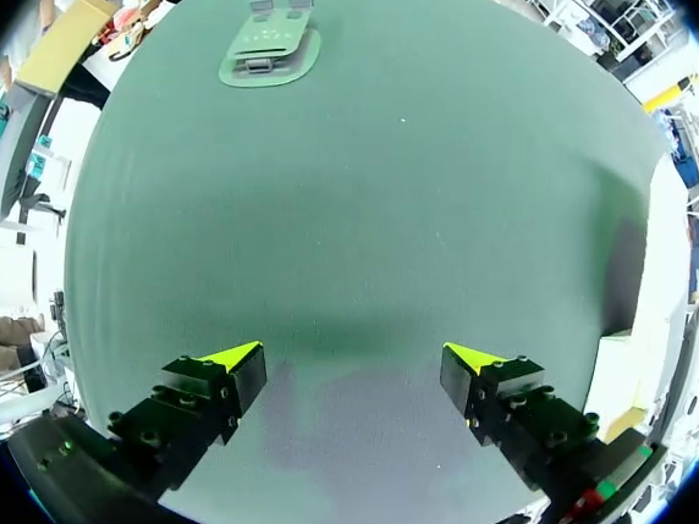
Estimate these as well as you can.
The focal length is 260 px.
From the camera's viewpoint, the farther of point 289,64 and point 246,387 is point 289,64.
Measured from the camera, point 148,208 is 14 cm away.
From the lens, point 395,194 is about 15 cm away.
